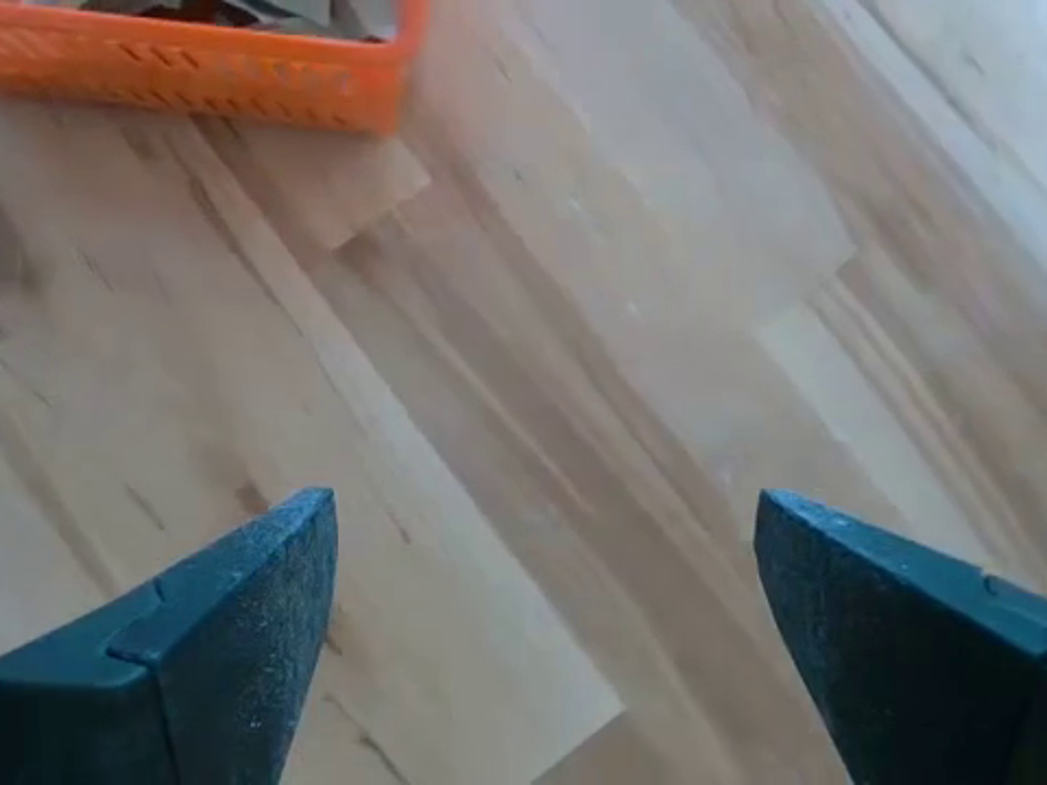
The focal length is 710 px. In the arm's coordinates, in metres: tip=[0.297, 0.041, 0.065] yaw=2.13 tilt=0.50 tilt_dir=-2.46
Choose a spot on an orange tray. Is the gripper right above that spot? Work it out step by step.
Orange tray: at (57, 53)
Going straight down, the gripper lands at: (550, 505)
Gap right in the image ~ -0.119 m
Gap up in the image ~ 0.108 m
Image right, in the arm's axes = (cos(yaw), sin(yaw)) = (cos(2.13), sin(2.13)) = (-0.531, 0.848)
Image up, in the arm's axes = (-sin(yaw), cos(yaw)) = (-0.848, -0.531)
Move = gap right * image right + gap up * image up = -0.119 * (-0.531, 0.848) + 0.108 * (-0.848, -0.531) = (-0.028, -0.158) m
New position = tip + move = (0.297, 0.041) + (-0.028, -0.158) = (0.269, -0.117) m
Length of the move = sqrt((-0.028)**2 + (-0.158)**2) = 0.160 m
Lined up (within 0.02 m)? 0.160 >= 0.02, so no
